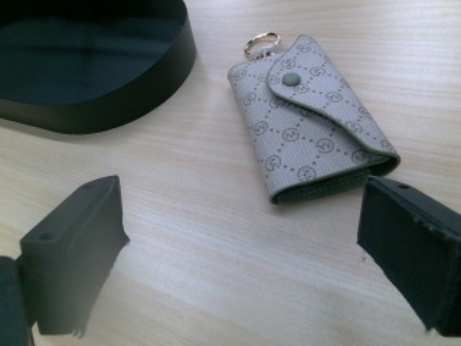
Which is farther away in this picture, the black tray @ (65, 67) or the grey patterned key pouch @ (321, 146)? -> black tray
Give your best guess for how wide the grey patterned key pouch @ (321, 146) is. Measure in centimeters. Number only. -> 6.0
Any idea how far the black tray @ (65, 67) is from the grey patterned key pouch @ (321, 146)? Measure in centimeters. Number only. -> 24.0
